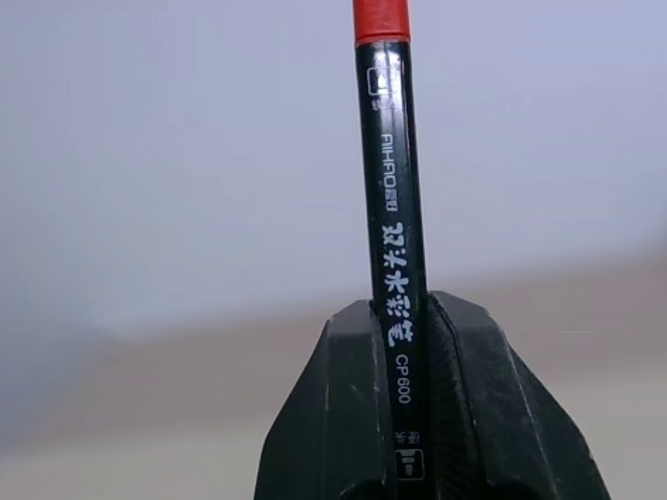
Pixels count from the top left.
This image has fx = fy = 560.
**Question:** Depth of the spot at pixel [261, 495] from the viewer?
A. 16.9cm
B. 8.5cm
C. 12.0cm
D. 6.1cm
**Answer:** D

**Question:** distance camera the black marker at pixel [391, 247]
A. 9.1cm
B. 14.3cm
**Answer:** A

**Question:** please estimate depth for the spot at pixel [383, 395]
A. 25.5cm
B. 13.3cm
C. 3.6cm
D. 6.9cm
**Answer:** D

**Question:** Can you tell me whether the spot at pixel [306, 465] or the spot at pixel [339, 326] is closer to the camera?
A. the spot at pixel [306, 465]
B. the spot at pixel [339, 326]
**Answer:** A

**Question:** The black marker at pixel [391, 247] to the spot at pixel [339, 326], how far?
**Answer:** 1.6cm

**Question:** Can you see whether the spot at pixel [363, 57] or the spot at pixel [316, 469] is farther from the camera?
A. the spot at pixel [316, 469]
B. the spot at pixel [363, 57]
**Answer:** B

